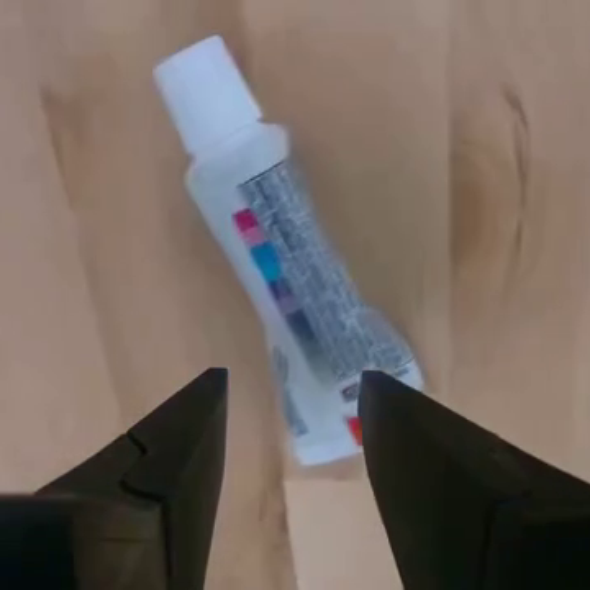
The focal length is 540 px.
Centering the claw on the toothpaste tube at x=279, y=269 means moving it 0.5 centimeters to the left and 2.1 centimeters up.
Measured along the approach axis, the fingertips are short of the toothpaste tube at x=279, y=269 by 1.3 centimeters.
